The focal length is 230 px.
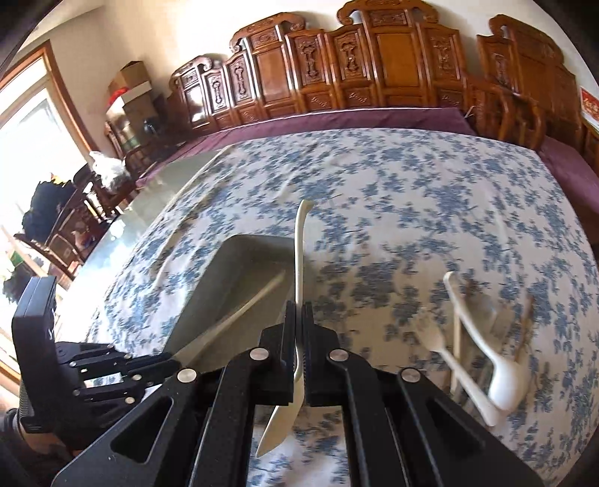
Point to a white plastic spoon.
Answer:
[298,255]

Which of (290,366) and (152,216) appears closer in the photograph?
(290,366)

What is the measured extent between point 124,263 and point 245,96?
1.285 metres

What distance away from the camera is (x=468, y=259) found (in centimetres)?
23.4

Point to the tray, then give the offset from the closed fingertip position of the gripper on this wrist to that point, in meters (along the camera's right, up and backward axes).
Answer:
(210, 284), offset (-0.113, -0.004, -0.148)

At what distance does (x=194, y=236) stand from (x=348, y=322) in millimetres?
338

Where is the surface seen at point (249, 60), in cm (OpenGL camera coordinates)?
(-30.1, 118.8, -103.7)

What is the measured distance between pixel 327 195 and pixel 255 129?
1012mm

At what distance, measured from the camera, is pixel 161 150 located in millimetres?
1500

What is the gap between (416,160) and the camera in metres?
0.391

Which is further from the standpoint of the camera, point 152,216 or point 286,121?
point 286,121

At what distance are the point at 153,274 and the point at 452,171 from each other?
0.611 m

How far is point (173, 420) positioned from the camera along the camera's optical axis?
44 millimetres

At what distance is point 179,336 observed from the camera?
23.1 centimetres

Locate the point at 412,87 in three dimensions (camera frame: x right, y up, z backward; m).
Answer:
(0.562, 0.812, -0.811)

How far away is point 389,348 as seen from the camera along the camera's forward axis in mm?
205

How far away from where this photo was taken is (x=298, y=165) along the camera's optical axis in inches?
19.15

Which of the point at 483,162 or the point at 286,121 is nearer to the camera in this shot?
the point at 483,162

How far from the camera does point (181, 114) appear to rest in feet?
4.861
